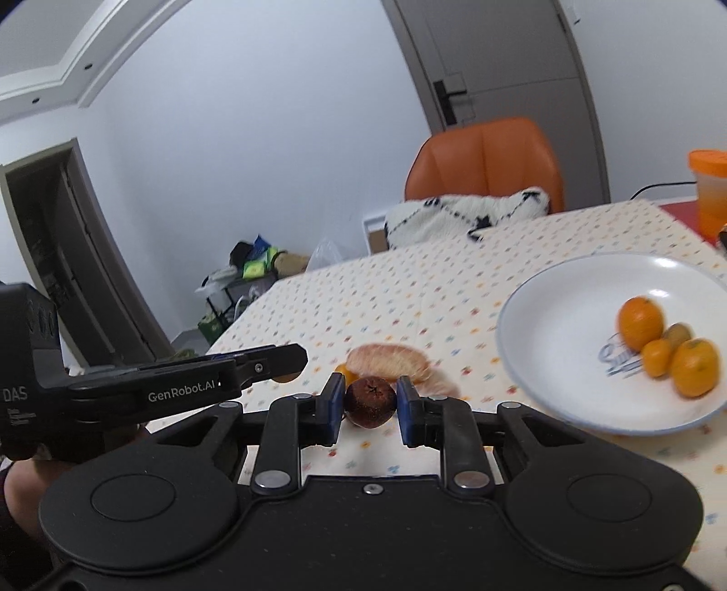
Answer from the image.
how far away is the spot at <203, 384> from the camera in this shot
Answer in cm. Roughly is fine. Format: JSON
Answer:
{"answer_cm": 14}
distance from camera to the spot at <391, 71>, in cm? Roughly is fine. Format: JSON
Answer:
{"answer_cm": 142}
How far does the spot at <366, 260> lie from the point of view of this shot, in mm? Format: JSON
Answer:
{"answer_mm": 596}
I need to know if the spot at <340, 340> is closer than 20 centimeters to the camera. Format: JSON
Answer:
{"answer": false}
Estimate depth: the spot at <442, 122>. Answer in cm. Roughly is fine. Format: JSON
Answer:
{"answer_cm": 150}
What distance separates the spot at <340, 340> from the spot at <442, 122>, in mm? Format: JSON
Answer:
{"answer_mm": 1501}
